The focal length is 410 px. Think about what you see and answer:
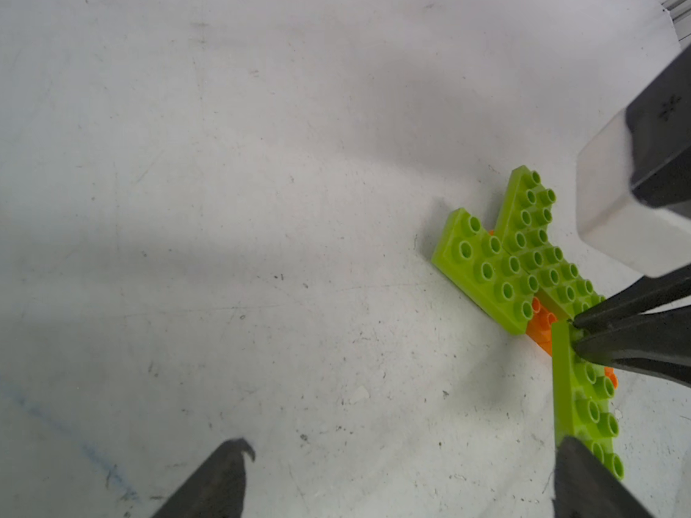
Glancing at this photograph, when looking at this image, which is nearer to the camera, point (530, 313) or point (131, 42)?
point (131, 42)

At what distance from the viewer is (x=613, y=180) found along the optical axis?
95mm

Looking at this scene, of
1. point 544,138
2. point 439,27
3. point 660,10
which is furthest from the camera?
point 660,10

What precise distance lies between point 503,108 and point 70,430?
0.941 ft

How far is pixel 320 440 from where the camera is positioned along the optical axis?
0.163 metres

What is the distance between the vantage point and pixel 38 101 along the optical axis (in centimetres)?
13.6

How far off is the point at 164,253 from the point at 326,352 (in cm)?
7.0

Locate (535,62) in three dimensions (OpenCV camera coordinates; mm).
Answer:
(162, -157, 325)

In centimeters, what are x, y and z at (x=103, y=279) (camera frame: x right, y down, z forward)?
(-7.5, 0.5, 13.6)

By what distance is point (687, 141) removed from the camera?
0.246 feet

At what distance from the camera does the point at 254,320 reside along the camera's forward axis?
158 mm

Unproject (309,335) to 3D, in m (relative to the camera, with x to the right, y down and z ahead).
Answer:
(-0.013, 0.028, 0.168)

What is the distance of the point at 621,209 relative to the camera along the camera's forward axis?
0.091m

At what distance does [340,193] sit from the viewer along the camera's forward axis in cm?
19.0

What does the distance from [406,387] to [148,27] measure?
17.5 centimetres

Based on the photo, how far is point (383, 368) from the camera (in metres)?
0.184

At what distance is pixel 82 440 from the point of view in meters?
0.127

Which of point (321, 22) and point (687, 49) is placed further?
point (321, 22)

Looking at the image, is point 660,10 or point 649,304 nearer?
point 649,304

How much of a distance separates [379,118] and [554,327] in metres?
0.133

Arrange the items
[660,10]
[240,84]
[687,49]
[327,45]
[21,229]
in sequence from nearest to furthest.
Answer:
[687,49] → [21,229] → [240,84] → [327,45] → [660,10]

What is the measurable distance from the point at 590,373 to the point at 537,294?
0.051m

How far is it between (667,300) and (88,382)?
20.3 cm
